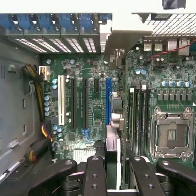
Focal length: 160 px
Range to pixel [103, 7] in centimeters? A rough figure will do. Number only.
Answer: 13
Is pixel [102, 63] more than 16 cm from where the picture was taken?
Answer: Yes
How far apart, point to point, are pixel [50, 109] and pixel [102, 63] in centimeters? A rough figure will do. Number only.
Answer: 12
